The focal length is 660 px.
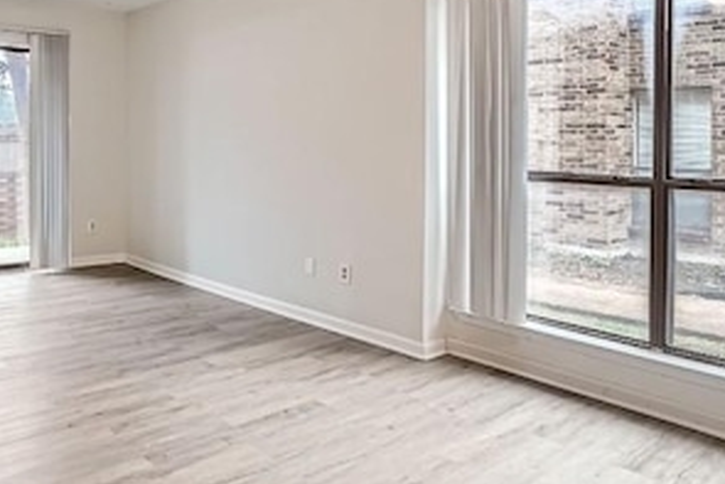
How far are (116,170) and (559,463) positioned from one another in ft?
15.9

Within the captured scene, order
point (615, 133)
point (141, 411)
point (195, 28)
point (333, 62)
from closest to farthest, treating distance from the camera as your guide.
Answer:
point (141, 411) < point (615, 133) < point (333, 62) < point (195, 28)

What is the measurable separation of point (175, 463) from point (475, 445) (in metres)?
1.27

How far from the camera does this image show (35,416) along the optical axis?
2.98 metres

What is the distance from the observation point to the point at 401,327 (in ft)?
14.2

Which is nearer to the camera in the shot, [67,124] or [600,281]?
[600,281]

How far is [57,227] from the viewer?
19.2 ft

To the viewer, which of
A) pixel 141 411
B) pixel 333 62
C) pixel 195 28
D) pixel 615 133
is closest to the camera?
pixel 141 411

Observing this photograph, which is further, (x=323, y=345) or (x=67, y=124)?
(x=67, y=124)

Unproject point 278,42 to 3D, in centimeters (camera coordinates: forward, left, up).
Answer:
(478, 62, 148)

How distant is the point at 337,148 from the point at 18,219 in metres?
3.54

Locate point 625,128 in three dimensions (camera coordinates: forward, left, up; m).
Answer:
(3.71, -1.28, 0.61)

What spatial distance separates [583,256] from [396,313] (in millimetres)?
1086

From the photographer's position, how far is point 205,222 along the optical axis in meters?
5.61

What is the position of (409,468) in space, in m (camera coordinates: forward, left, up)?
(2.90, -0.14, -0.86)

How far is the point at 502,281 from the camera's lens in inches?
159

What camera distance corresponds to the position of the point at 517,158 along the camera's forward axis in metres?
3.90

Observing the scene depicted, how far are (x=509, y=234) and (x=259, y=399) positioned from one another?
164cm

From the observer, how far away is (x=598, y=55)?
3.74m

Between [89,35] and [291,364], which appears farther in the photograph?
[89,35]

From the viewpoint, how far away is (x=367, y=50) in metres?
4.24

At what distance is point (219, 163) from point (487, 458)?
324 cm

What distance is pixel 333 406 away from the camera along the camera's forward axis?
342 centimetres
